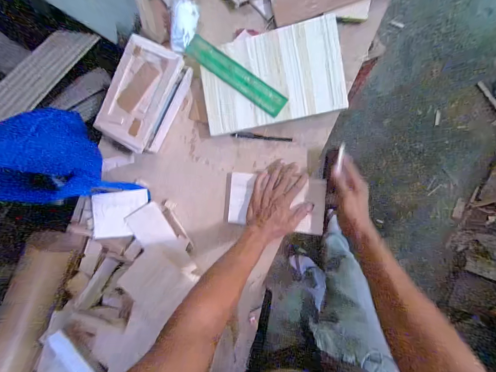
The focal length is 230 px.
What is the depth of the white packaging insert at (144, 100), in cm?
53.0
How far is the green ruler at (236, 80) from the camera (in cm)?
49.7
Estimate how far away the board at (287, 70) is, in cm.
48.3
